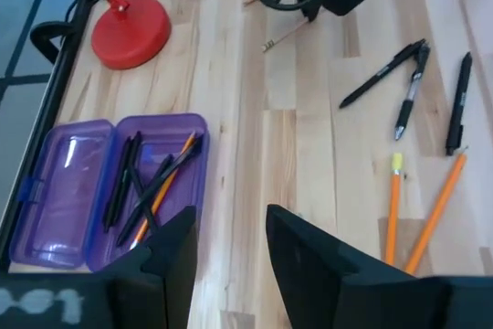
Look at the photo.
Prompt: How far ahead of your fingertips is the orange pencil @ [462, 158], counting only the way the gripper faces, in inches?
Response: 8.5 inches

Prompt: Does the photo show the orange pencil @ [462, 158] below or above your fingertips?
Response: Above

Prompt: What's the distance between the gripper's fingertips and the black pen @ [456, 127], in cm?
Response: 36.3 centimetres

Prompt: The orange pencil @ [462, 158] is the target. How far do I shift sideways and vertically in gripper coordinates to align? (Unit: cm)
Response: Right by 27.4 centimetres, down by 4.7 centimetres

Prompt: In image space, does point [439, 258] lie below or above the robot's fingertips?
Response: Below

